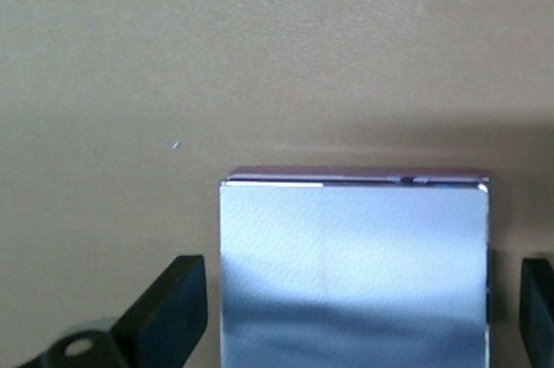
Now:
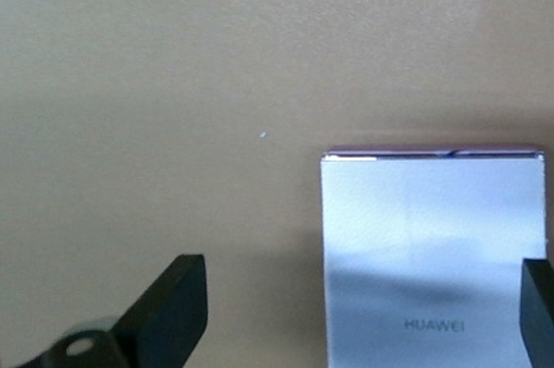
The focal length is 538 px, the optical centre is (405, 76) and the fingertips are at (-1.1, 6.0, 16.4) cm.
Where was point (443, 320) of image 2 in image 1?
out of view
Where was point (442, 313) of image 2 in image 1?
out of view
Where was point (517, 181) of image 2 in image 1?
[454, 216]
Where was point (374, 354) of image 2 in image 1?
out of view
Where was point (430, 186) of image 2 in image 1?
[349, 219]
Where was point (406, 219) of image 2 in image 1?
[322, 256]
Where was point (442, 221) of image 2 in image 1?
[366, 258]
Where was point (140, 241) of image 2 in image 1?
[36, 269]
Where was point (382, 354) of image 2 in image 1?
out of view
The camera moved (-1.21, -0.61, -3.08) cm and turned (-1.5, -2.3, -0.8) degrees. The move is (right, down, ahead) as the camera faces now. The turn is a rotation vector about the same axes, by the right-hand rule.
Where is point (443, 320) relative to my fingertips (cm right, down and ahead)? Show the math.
Same point in image 1: out of view, so can't triangulate
Depth by eye: about 17.2 cm
Right of the camera = (x - centre x) * depth / focal length = (443 - 405) * 17.2 / 538 = 1.2 cm
Down from the camera = (y - centre y) * depth / focal length = (320 - 76) * 17.2 / 538 = 7.8 cm
From the fingertips = (right, down, depth) - fingertips = (1.2, 7.8, 17.2) - (-1.1, 6.0, 16.4) = (2.3, 1.8, 0.8) cm
Is that point where the fingertips would close? no
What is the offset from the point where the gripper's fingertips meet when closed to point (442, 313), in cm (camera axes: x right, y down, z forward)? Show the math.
Same point in image 1: out of view, so can't triangulate
Depth by eye: about 17.2 cm
Right of the camera = (x - centre x) * depth / focal length = (442 - 405) * 17.2 / 538 = 1.2 cm
Down from the camera = (y - centre y) * depth / focal length = (313 - 76) * 17.2 / 538 = 7.6 cm
From the fingertips = (right, down, depth) - fingertips = (1.2, 7.6, 17.2) - (-1.1, 6.0, 16.4) = (2.3, 1.6, 0.8) cm
Is that point where the fingertips would close? maybe
